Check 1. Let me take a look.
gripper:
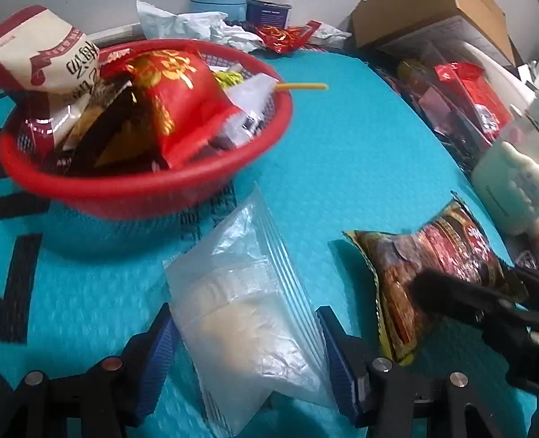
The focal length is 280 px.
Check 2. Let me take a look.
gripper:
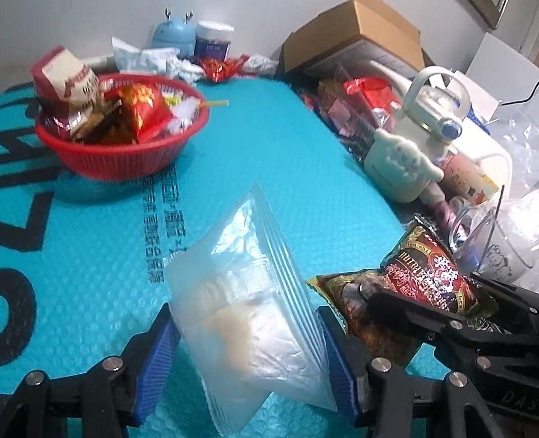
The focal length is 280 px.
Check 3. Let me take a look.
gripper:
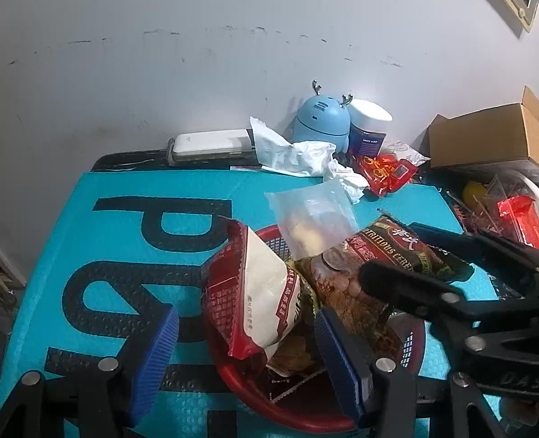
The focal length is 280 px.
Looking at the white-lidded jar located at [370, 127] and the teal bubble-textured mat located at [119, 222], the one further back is the white-lidded jar.
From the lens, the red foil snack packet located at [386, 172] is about 39.0 centimetres away.
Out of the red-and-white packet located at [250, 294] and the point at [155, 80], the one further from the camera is the point at [155, 80].
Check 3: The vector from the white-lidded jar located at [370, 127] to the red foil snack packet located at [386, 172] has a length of 7.4 centimetres.
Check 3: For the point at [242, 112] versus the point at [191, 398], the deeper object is the point at [242, 112].
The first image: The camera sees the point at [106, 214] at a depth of 11.8 centimetres.
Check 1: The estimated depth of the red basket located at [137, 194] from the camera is 9.3 centimetres.
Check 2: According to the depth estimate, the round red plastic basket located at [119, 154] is 18.4 centimetres from the camera.
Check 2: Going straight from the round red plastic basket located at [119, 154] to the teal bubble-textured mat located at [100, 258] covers 8.1 centimetres.
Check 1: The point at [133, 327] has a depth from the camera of 11.4 centimetres.
